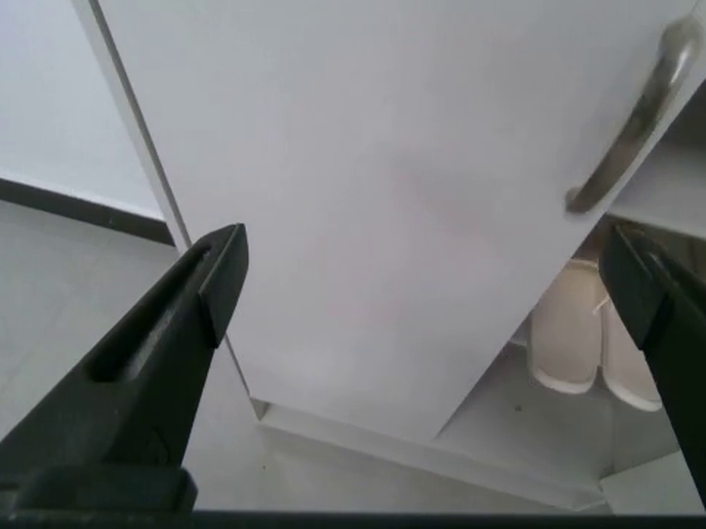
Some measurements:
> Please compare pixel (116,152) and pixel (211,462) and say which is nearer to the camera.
Pixel (116,152).
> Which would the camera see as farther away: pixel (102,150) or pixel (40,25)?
Pixel (102,150).
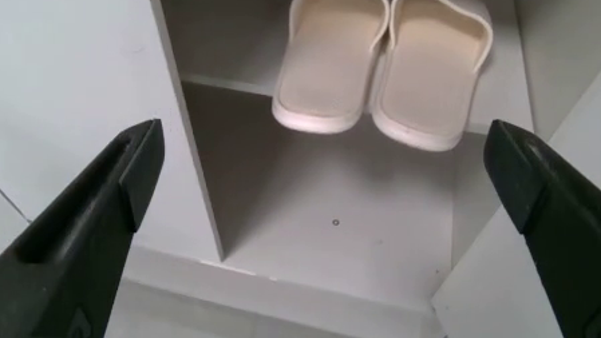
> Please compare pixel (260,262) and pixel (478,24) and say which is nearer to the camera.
Pixel (478,24).
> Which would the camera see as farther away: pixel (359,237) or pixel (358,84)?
Pixel (359,237).
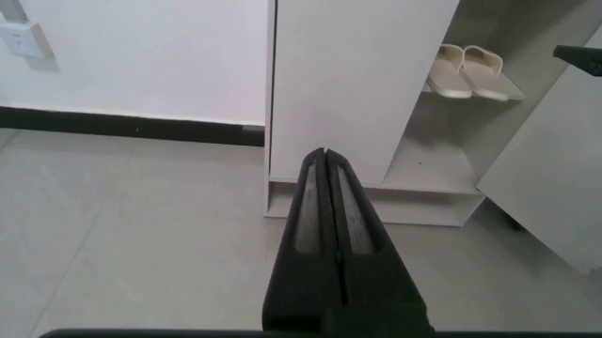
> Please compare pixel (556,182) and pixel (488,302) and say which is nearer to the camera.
Pixel (556,182).
